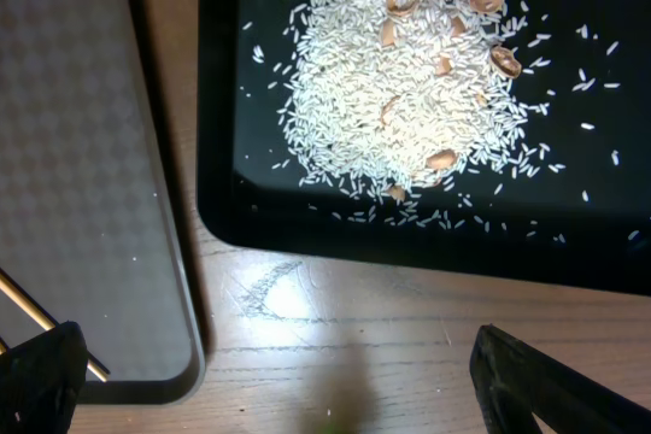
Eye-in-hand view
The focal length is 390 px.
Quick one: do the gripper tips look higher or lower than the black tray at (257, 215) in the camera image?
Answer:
The gripper tips are lower in the camera image.
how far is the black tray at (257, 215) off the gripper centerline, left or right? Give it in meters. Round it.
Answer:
From here, 0.01 m left.
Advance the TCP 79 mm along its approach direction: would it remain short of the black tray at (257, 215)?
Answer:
yep
